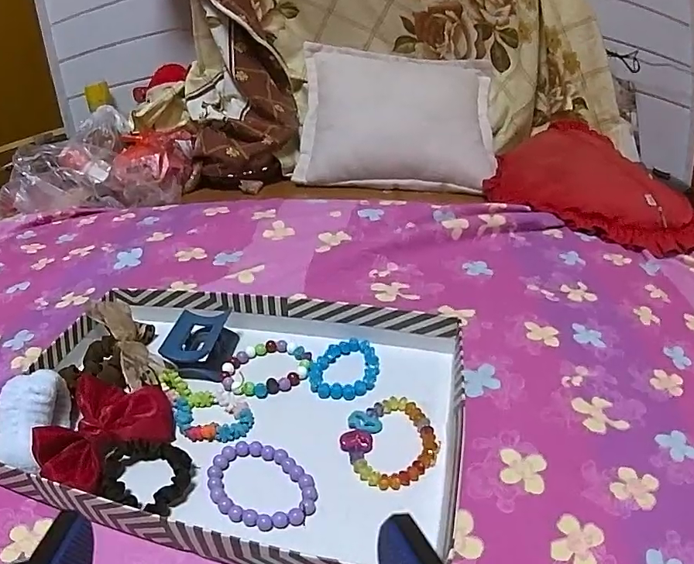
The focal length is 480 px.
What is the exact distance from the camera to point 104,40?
1.05 meters

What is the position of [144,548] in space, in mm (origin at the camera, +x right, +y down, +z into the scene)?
(-113, 152, 222)

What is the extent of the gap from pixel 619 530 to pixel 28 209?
3.352 ft

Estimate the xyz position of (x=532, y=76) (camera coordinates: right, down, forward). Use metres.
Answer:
(0.426, -0.466, 0.927)

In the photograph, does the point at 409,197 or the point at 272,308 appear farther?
the point at 409,197

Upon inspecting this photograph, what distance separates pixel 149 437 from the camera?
0.29 meters

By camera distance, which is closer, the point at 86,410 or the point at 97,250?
the point at 86,410

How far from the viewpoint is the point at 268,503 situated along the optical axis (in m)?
0.26

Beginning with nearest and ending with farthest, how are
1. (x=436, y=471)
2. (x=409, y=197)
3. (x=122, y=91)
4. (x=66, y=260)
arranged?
(x=436, y=471) → (x=66, y=260) → (x=409, y=197) → (x=122, y=91)

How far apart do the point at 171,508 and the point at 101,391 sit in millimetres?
112

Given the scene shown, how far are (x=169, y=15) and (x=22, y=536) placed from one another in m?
1.21

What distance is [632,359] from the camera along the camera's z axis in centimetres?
39.5

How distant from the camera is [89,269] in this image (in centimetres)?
56.4

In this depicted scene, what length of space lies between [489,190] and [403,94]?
274 millimetres

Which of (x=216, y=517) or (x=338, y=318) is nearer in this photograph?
(x=216, y=517)

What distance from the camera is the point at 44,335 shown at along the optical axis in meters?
0.43

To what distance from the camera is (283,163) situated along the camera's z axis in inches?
37.68

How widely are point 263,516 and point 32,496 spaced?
6.40 inches

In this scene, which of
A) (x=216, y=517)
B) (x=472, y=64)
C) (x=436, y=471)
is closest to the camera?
(x=216, y=517)

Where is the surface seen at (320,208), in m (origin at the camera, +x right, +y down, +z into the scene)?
(-0.036, -0.108, 0.695)

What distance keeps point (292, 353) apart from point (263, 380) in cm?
3.7

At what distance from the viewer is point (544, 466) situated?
11.27 inches

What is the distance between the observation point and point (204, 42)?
981mm
